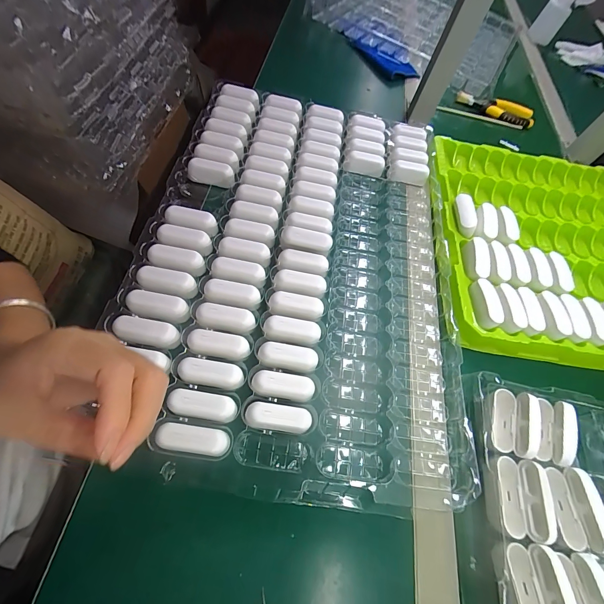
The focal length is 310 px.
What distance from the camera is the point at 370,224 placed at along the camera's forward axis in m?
0.46

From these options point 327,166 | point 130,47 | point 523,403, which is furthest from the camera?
point 130,47

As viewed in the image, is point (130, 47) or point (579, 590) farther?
point (130, 47)

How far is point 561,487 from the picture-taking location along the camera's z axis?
12.09 inches

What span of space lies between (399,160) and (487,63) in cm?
52.5

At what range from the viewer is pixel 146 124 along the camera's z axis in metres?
0.86

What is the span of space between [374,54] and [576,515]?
0.86m

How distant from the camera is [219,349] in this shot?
1.033 ft

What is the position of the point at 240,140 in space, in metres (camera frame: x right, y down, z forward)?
(-0.093, -0.243, 0.461)

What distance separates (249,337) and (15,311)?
204 millimetres

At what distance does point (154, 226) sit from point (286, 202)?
17.1cm

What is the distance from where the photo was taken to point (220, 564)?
0.866 ft

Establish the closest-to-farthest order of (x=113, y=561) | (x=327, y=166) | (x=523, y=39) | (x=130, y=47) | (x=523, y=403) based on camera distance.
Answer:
(x=113, y=561)
(x=523, y=403)
(x=327, y=166)
(x=130, y=47)
(x=523, y=39)

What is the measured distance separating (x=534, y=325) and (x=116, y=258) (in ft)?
3.52

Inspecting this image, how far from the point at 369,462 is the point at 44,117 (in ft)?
2.73

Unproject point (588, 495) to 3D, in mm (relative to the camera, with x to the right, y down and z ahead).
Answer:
(271, 183, 290)

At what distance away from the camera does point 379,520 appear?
286mm

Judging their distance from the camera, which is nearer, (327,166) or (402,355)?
(402,355)

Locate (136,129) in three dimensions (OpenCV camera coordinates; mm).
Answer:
(-451, -471, 839)

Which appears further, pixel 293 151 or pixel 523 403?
pixel 293 151

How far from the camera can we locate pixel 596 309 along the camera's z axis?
1.325 ft

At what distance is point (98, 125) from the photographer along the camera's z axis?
0.70m

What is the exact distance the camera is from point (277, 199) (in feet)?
1.38
